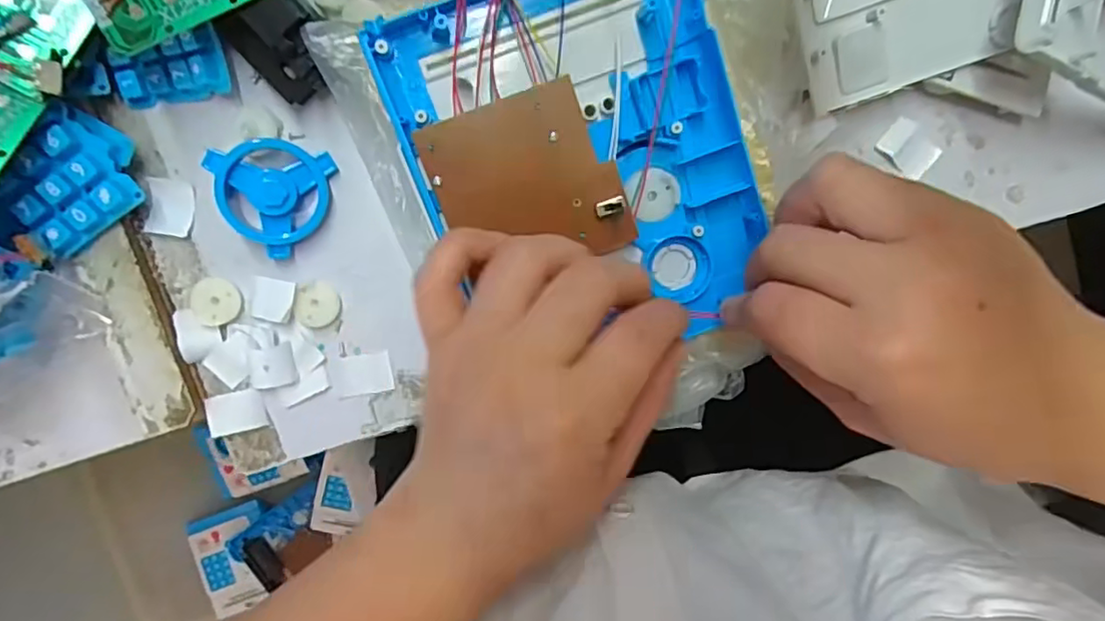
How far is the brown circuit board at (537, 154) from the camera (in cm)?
25.5
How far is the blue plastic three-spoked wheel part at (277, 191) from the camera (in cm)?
28.6
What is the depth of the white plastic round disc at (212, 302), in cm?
30.0
